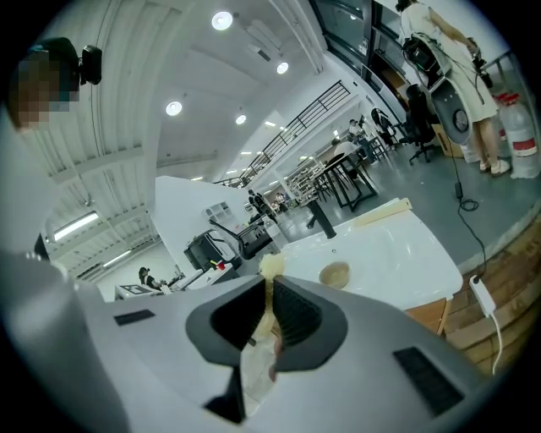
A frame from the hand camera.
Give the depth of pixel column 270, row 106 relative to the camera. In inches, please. 192.3
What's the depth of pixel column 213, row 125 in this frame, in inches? 177.0
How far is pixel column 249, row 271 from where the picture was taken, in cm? 238.6
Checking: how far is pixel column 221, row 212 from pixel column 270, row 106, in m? 5.205
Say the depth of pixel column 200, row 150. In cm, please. 523.3
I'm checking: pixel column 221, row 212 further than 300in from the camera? No
